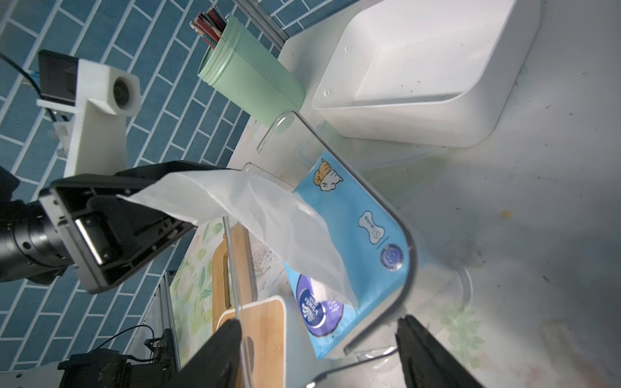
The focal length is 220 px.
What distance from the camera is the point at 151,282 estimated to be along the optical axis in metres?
0.626

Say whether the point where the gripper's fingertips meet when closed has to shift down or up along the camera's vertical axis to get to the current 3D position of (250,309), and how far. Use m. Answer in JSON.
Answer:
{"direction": "down", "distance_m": 0.054}

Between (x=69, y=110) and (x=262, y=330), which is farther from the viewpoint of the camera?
(x=262, y=330)

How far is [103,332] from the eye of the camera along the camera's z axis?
1.934ft

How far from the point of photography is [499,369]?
5.26 inches

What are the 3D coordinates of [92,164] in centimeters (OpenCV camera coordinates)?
(-15.6, -2.4, 15.3)

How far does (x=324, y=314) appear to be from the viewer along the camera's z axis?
0.125 m

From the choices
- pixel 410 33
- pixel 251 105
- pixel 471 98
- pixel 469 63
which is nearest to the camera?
pixel 471 98

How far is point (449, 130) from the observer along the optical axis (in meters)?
0.178

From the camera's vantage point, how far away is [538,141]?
0.519 feet

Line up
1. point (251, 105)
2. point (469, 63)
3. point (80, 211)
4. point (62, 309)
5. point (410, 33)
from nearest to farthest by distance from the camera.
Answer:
point (80, 211) < point (469, 63) < point (410, 33) < point (251, 105) < point (62, 309)

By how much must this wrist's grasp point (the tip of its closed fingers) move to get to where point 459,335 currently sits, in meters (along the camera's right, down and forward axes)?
(0.101, 0.037, 0.056)

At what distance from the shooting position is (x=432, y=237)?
0.185m

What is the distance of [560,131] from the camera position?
0.498 feet

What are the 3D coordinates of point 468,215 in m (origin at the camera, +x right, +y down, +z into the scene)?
(0.123, 0.011, 0.172)

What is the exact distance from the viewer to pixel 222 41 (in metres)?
0.315

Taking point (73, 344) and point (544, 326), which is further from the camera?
point (73, 344)

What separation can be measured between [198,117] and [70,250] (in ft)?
1.802

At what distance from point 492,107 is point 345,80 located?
0.615 ft

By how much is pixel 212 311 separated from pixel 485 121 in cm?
45.9

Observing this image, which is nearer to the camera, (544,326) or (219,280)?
(544,326)

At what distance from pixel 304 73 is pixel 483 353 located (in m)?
0.491

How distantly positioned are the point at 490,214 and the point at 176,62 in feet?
2.231

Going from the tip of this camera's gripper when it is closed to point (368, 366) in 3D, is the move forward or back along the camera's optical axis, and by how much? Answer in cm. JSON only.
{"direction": "forward", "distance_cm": 8.8}

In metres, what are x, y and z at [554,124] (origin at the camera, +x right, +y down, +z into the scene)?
(0.172, -0.051, 0.155)

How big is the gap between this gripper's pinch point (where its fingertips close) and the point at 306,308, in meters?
0.041

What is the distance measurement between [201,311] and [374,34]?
0.519 metres
